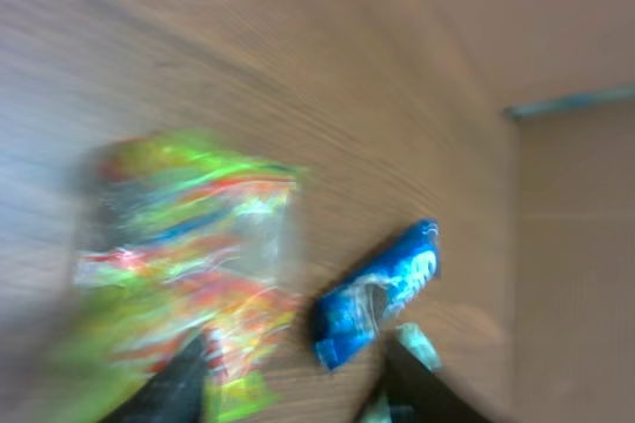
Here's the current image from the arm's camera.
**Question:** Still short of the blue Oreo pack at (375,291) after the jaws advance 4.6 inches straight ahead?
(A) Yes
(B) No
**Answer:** (A) Yes

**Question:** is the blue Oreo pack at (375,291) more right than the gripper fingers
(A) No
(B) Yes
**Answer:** (B) Yes

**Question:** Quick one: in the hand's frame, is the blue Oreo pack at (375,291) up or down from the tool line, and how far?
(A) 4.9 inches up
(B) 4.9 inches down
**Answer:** (B) 4.9 inches down

